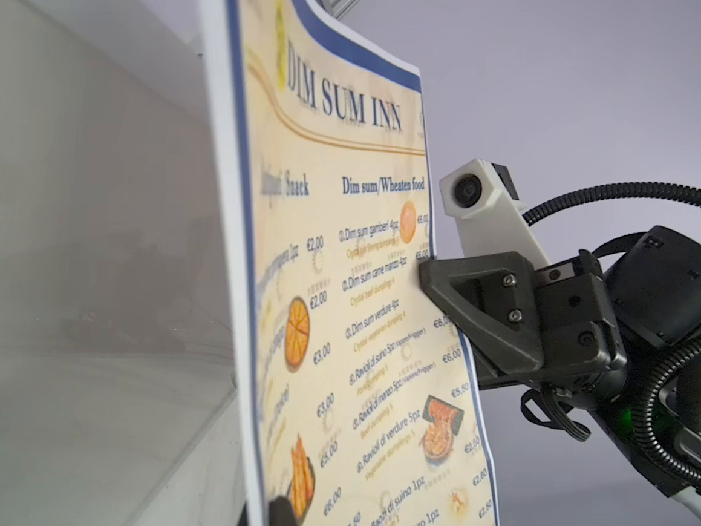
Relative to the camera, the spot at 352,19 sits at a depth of twenty-nine inches.
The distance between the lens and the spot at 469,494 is nine inches.
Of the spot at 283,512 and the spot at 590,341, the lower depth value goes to the spot at 283,512.
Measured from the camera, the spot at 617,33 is twenty-seven inches away.
